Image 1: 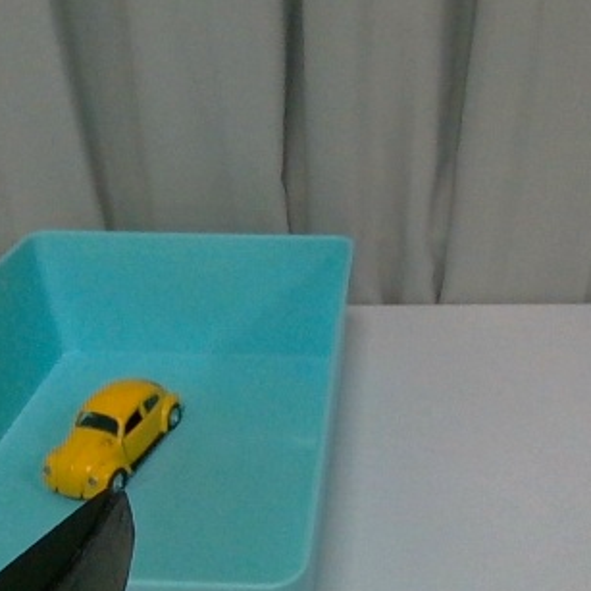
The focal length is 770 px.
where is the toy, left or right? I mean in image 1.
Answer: Left
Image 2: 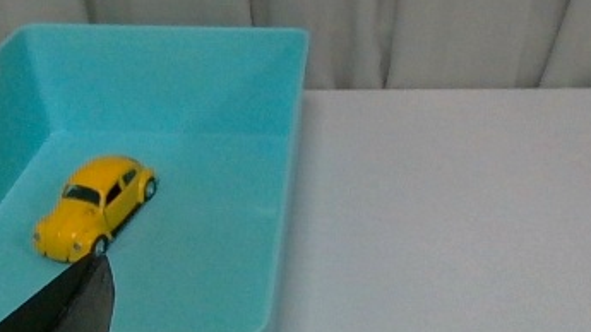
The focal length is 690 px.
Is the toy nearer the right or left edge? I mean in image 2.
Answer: Left
